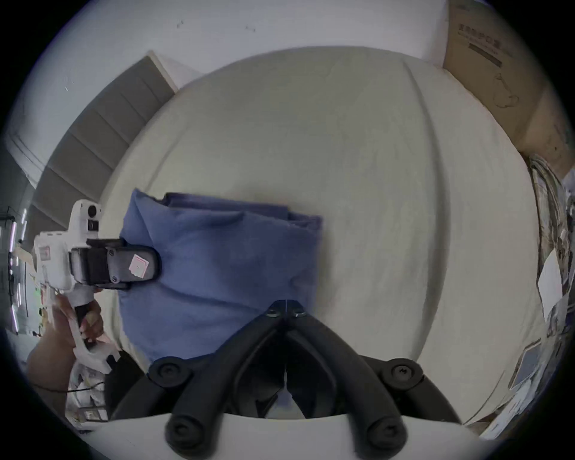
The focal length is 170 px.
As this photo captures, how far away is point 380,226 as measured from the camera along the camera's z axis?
0.148 metres

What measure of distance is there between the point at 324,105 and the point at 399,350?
34.2cm

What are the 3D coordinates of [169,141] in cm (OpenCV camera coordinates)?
(-29.9, -22.5, 32.3)

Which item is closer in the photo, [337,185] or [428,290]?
[428,290]

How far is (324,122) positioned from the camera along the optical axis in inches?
8.34

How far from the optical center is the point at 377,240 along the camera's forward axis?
0.145 meters

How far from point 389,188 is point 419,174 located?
5.1 cm

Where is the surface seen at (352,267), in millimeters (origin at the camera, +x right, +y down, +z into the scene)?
(58, 33, 143)

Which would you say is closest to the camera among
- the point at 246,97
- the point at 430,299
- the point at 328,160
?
the point at 430,299

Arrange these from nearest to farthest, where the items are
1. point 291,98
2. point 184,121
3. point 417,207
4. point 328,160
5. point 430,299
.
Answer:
point 430,299 < point 417,207 < point 328,160 < point 291,98 < point 184,121

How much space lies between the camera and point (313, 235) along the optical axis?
6.25 inches

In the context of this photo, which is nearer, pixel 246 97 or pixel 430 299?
pixel 430 299

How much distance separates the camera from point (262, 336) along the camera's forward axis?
0.066m

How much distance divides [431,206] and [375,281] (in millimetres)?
106

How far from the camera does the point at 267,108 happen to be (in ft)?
0.845

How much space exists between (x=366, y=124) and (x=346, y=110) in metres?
0.045

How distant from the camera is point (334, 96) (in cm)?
23.5

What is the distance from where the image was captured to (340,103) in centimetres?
22.4

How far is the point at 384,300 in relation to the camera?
127 millimetres

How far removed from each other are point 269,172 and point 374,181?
0.403 feet

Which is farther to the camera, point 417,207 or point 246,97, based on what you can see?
point 246,97

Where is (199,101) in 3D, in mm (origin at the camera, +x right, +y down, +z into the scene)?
(-276, -405, 384)

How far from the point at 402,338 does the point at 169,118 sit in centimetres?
76.9
